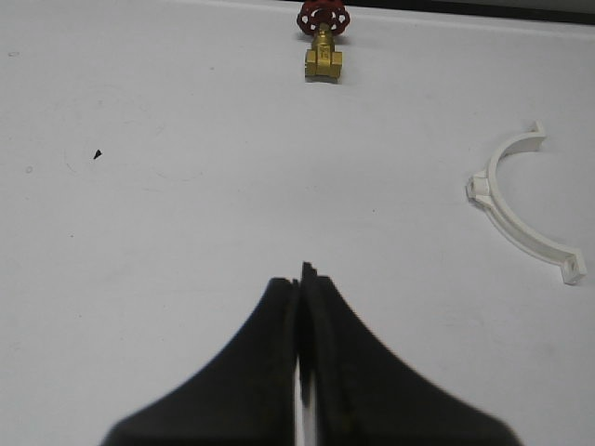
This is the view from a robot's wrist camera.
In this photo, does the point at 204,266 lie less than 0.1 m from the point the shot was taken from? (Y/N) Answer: N
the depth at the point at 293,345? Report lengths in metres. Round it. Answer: 0.09 m
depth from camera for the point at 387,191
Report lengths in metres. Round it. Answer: 0.38 m
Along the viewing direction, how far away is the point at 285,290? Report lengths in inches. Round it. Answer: 5 in
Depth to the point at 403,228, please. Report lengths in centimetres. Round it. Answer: 36 cm
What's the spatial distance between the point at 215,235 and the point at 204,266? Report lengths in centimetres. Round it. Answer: 3 cm
